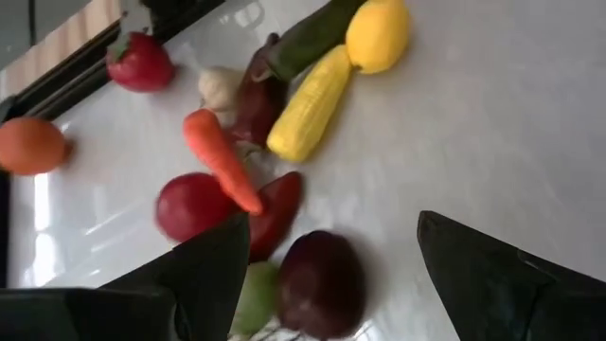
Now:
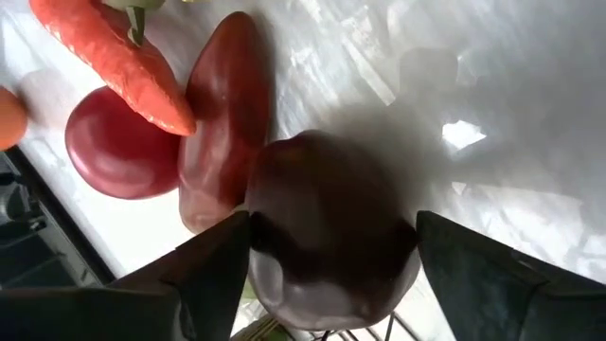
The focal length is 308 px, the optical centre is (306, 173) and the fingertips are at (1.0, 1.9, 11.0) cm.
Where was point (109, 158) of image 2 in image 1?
[186, 212]
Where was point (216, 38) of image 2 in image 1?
[282, 179]
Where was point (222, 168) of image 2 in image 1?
[256, 241]
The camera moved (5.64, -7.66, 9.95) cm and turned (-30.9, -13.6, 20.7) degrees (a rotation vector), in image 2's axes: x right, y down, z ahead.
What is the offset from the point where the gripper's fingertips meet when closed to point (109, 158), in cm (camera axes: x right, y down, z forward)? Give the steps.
Match in image 1: (186, 212)
Lens distortion: small
Corrected for the turn = (186, 212) rotated by (30.9, 13.6, -20.7) degrees = (251, 72)
Shift in x = 251 - 109 = 142 px
Pixels from centre = 251 - 306 = -55 px
Depth = (focal length · move right - pixels from centre · move ahead) / shift = (308 · 5.64 - (-55) · 9.95) / 142 = (1737.12 - (-547.25)) / 142 = 2284.37 / 142 = 16.1 cm
Right of the camera = (x - centre x) · depth / focal length = (109 - 306) · 16.1 / 308 = -10.3 cm
Down from the camera = (y - centre y) · depth / focal length = (158 - 173) · 16.1 / 308 = -0.8 cm
From the fingertips = (right, down, depth) - fingertips = (-10.3, -0.8, 16.1) - (1.0, 1.9, 11.0) = (-11.3, -2.7, 5.1) cm
If I closed now, would that point be between the fingertips? no
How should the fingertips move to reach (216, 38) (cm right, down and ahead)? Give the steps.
Match in image 1: (282, 179)
Lens distortion: small
Corrected for the turn = (282, 179) rotated by (30.9, 13.6, -20.7) degrees = (328, -5)
Shift in x = 328 - 216 = 112 px
Pixels from centre = 328 - 306 = 22 px
Depth = (focal length · move right - pixels from centre · move ahead) / shift = (308 · 5.64 - 22 · 9.95) / 112 = (1737.12 - 218.9) / 112 = 1518.22 / 112 = 13.6 cm
Right of the camera = (x - centre x) · depth / focal length = (216 - 306) · 13.6 / 308 = -4.0 cm
Down from the camera = (y - centre y) · depth / focal length = (38 - 173) · 13.6 / 308 = -6.0 cm
From the fingertips = (right, down, depth) - fingertips = (-4.0, -6.0, 13.6) - (1.0, 1.9, 11.0) = (-5.0, -7.9, 2.6) cm
If I closed now, would that point be between the fingertips? no
